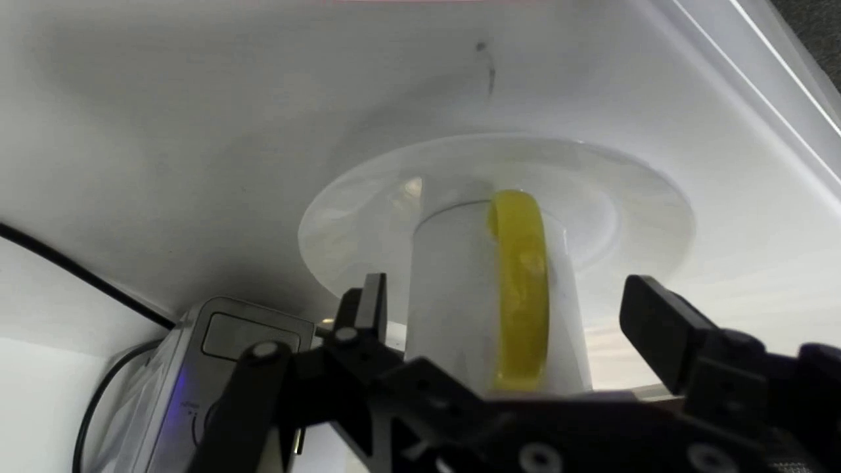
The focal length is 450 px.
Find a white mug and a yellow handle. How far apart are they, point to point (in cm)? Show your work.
White mug: at (495, 319), depth ≈ 17.0 cm
Yellow handle: at (515, 222), depth ≈ 16.3 cm
Difference in the image plane ≈ 3.7 cm
Depth difference = 17.0 − 16.3 = 0.7 cm
Total distance = √(difference in the image plane² + depth difference²) = √(3.7² + 0.7²) = 3.8 cm
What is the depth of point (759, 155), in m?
0.178
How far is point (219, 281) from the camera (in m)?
0.306
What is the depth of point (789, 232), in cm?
21.9
